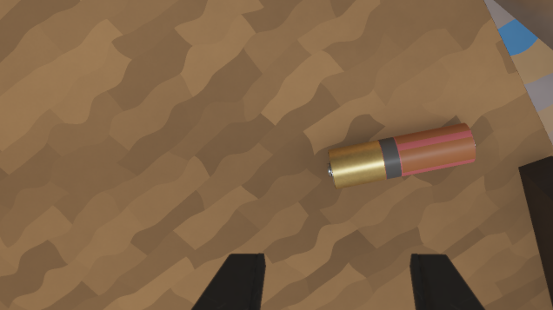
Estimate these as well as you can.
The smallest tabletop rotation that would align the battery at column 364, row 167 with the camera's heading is 75°.
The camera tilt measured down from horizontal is 66°.
